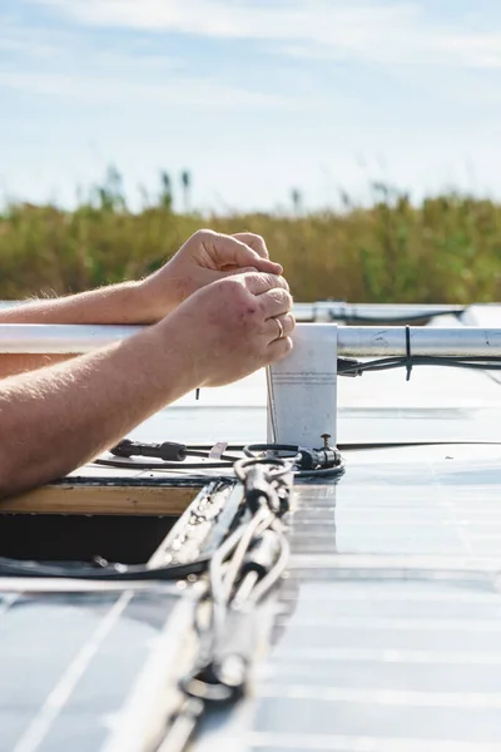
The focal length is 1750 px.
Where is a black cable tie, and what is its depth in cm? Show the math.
Position in the image: (408, 354)
Endpoints: (407, 325), (408, 380)
Apparent size = sqrt((408 - 407)^2 + (380 - 325)^2) = 55 px
Physical size: about 5.2 cm
Distance = focal length * physical size / apparent size = 1750 * 5.2 / 55 = 165.5 cm
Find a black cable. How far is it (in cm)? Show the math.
Position in the image: (393, 318)
Endpoints: (330, 318), (464, 312)
Apparent size = sqrt((464 - 330)^2 + (318 - 312)^2) = 134 px
Physical size: about 20.1 cm
Distance = focal length * physical size / apparent size = 1750 * 20.1 / 134 = 262.5 cm
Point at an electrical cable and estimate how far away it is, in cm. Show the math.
Position in the image: (252, 450)
Endpoints: (94, 460), (342, 460)
Apparent size = 342 - 94 = 248 px
Physical size: about 21.8 cm
Distance = focal length * physical size / apparent size = 1750 * 21.8 / 248 = 153.8 cm
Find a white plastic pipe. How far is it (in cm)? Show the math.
Position in the image: (304, 389)
Endpoints: (294, 443), (317, 323)
Apparent size = sqrt((317 - 294)^2 + (443 - 323)^2) = 122 px
Physical size: about 11.2 cm
Distance = focal length * physical size / apparent size = 1750 * 11.2 / 122 = 160.7 cm
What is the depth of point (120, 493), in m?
1.501
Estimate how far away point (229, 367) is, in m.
1.553
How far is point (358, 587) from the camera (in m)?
1.225
